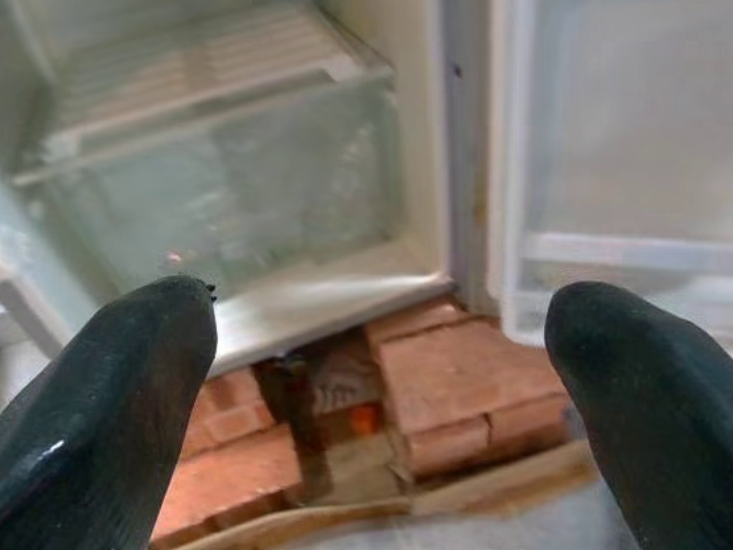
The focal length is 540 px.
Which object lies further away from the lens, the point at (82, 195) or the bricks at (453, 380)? bricks at (453, 380)
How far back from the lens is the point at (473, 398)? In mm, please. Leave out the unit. 606
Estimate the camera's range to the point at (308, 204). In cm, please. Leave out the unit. 62.3
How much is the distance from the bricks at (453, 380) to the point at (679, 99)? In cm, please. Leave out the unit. 35.0
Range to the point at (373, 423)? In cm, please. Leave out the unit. 77.4
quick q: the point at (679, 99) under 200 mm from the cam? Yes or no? No
